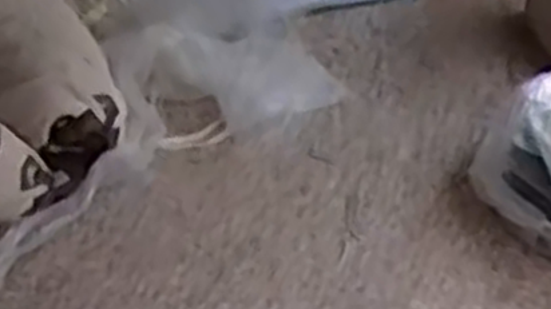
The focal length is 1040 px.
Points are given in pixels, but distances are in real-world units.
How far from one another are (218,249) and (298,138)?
0.201 meters

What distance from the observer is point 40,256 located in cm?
110.2

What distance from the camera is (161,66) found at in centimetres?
132.1

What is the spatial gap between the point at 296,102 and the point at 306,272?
0.271 meters

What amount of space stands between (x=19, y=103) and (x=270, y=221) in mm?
313

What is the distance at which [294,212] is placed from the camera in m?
1.195

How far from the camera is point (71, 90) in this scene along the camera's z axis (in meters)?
1.156

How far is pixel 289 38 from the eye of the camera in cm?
143.7

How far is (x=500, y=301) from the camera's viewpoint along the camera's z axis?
1101 millimetres

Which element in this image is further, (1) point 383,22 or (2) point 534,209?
(1) point 383,22

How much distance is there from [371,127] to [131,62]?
31.2 cm

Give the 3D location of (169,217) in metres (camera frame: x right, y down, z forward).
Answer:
(-0.122, 0.072, 1.189)

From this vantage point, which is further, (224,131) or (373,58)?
(373,58)

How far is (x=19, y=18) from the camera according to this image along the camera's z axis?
1209 millimetres

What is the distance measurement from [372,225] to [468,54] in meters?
0.365

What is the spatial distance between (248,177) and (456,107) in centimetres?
30.6

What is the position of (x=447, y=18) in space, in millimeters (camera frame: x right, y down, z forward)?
(245, -195, 1501)

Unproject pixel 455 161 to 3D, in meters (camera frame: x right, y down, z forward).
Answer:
(0.212, 0.008, 1.250)

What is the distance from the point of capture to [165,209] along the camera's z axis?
1.201 metres

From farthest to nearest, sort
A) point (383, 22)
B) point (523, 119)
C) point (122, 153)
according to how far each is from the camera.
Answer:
1. point (383, 22)
2. point (122, 153)
3. point (523, 119)

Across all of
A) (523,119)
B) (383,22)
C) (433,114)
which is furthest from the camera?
(383,22)

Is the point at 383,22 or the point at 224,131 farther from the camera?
the point at 383,22

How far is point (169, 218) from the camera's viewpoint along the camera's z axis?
3.895 ft
